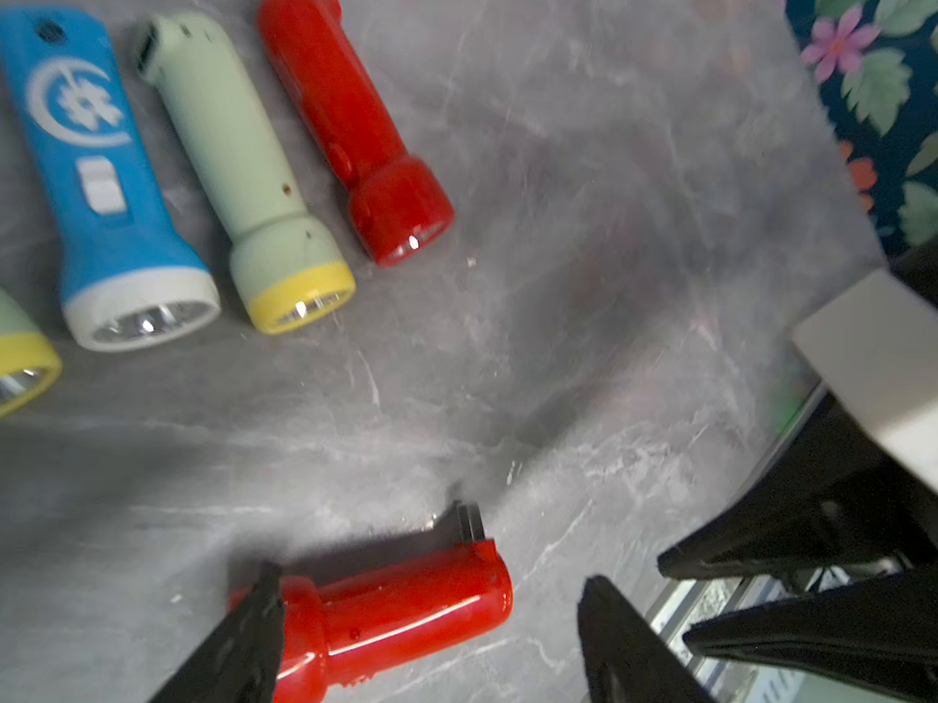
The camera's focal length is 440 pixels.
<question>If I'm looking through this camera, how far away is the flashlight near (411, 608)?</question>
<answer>~18.2 cm</answer>
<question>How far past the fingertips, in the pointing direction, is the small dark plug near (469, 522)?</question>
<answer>~10.3 cm</answer>
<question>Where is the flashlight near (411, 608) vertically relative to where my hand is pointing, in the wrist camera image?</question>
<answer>down: 8.3 cm</answer>
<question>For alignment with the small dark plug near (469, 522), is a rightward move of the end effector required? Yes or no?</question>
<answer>yes</answer>
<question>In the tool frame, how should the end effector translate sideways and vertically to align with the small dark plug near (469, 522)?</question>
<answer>right: 1.4 cm and down: 9.0 cm</answer>
